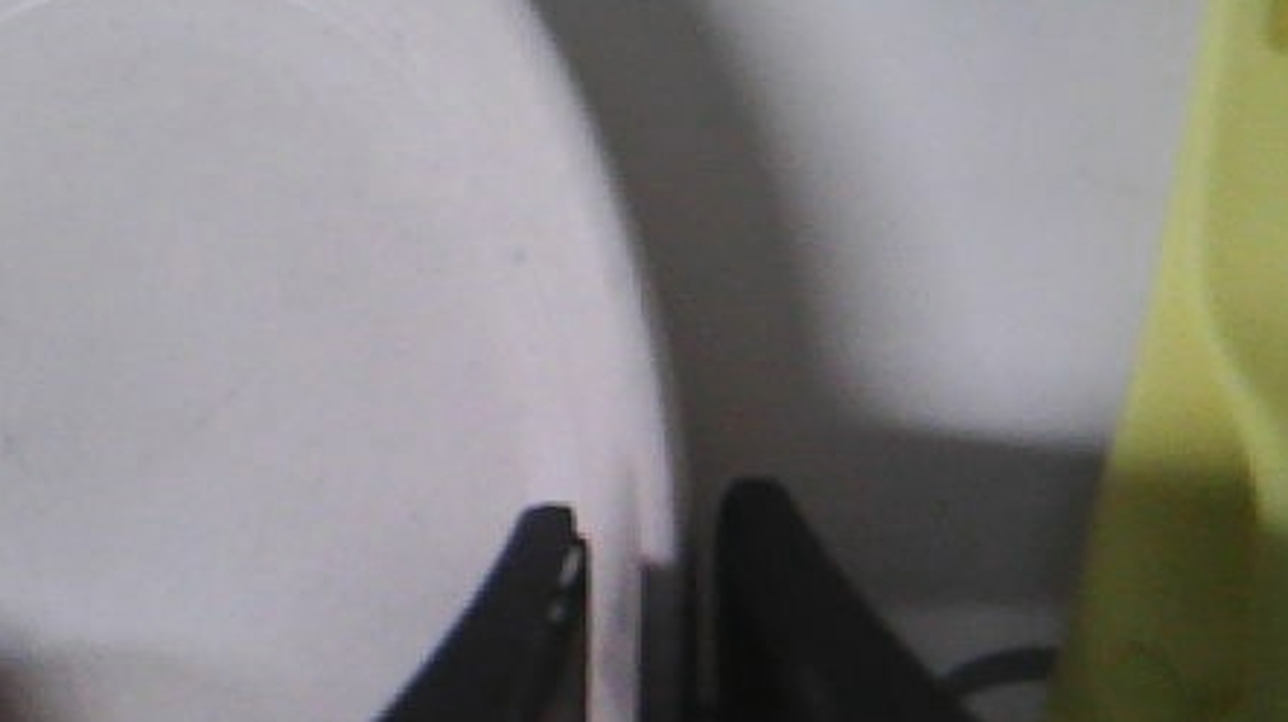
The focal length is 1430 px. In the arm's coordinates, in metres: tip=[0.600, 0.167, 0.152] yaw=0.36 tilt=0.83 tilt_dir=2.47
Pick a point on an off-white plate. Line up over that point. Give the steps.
Off-white plate: pixel (179, 286)
Where the gripper would land: (677, 604)
Error right in the picture ≈ -0.069 m
Error up in the picture ≈ 0.039 m
Picture right, in the arm's axes = (cos(yaw), sin(yaw)) = (cos(0.36), sin(0.36)) = (0.936, 0.352)
Picture up, in the arm's axes = (-sin(yaw), cos(yaw)) = (-0.352, 0.936)
Move = error right × picture right + error up × picture up = -0.069 × (0.936, 0.352) + 0.039 × (-0.352, 0.936) = (-0.078, 0.012) m
Target = tip + move = (0.600, 0.167) + (-0.078, 0.012) = (0.522, 0.179) m
Length of the move = √((-0.078)² + 0.012²) = 0.079 m
Lined up to begin with (within 0.02 m)? 0.079 ≥ 0.02, so no
